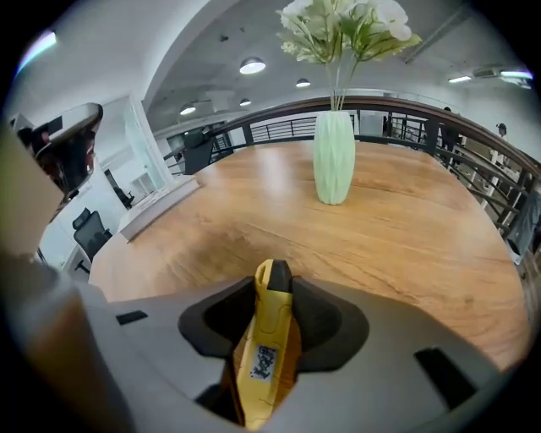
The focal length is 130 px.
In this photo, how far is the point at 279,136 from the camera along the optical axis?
6.812 metres

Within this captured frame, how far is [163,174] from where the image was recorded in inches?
74.85

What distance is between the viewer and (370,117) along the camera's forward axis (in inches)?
187.54

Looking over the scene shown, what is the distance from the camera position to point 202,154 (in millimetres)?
1070

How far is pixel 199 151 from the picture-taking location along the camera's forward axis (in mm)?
1086

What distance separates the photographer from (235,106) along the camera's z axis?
15.926 ft

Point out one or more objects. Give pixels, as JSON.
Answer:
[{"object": "pale green vase", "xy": [334, 168]}, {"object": "wooden desk", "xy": [407, 246]}, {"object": "yellow plastic utility knife", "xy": [267, 347]}]

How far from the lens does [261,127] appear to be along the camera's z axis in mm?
6633
